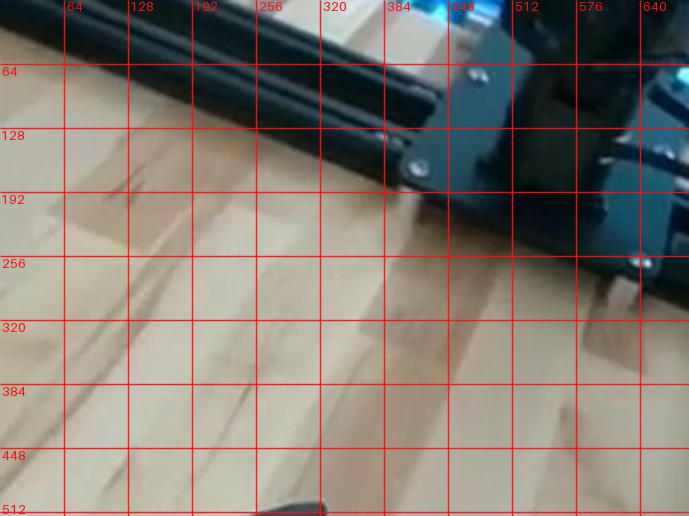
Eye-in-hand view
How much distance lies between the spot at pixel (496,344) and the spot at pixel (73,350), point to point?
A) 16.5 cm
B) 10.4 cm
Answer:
A) 16.5 cm
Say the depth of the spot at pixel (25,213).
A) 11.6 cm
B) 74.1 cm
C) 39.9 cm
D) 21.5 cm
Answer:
C) 39.9 cm
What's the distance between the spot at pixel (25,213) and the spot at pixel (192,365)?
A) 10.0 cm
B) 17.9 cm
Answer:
A) 10.0 cm
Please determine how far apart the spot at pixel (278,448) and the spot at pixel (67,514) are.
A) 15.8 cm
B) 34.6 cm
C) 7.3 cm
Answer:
C) 7.3 cm
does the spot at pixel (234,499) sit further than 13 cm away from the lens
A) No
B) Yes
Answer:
B) Yes
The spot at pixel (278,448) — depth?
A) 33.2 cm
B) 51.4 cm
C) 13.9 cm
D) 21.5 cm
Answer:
A) 33.2 cm
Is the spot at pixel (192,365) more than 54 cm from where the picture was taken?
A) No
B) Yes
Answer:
A) No
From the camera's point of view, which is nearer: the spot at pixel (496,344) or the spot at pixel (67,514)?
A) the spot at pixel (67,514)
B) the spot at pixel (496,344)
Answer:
A) the spot at pixel (67,514)
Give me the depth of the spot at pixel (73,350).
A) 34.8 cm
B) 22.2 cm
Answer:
A) 34.8 cm
